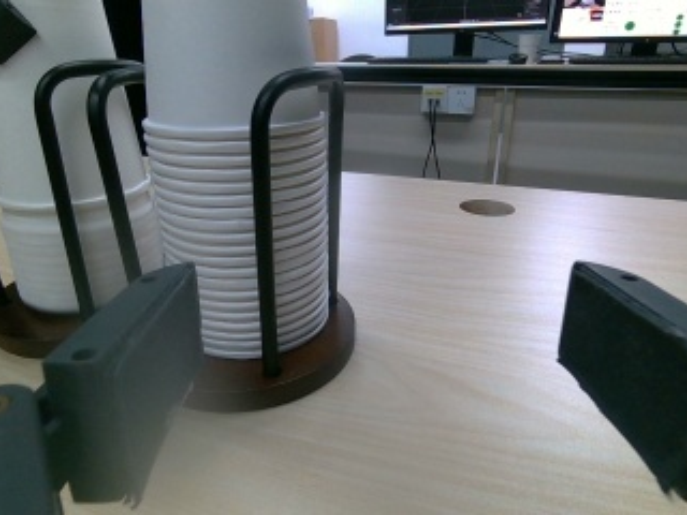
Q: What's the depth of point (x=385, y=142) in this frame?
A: 167.6 cm
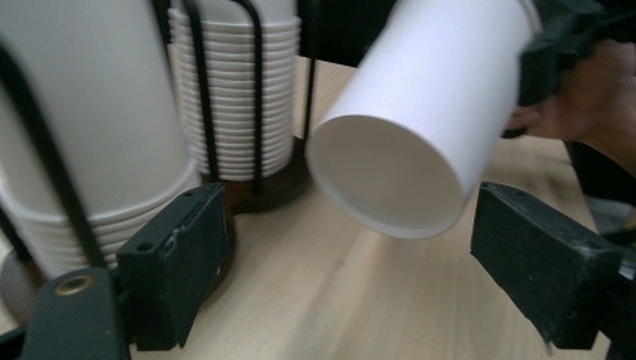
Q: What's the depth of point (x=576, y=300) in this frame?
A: 6.1 cm
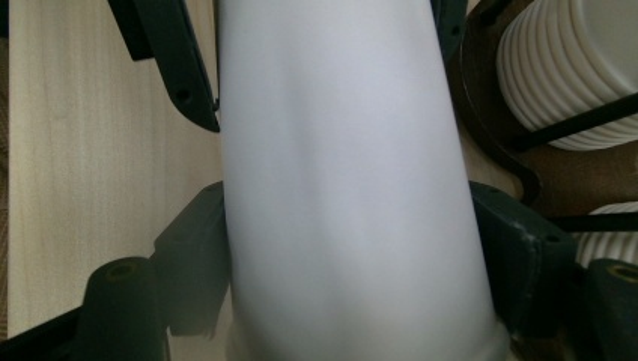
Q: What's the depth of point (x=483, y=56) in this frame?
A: 15.5 cm
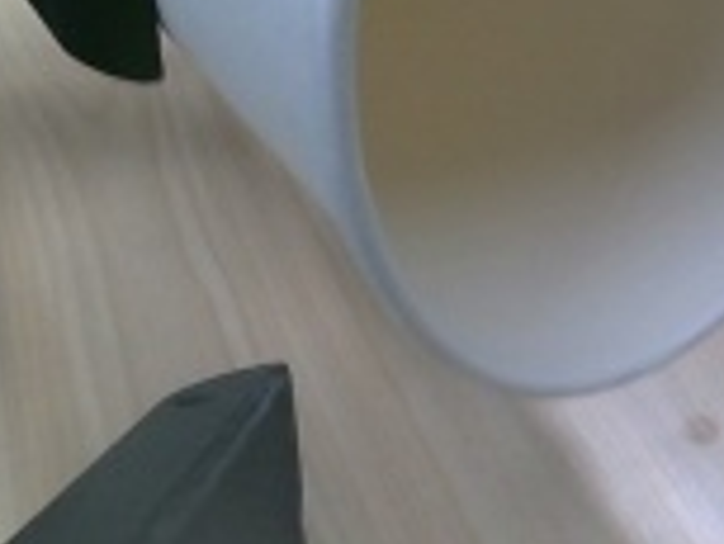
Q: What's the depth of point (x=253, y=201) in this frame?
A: 24.6 cm
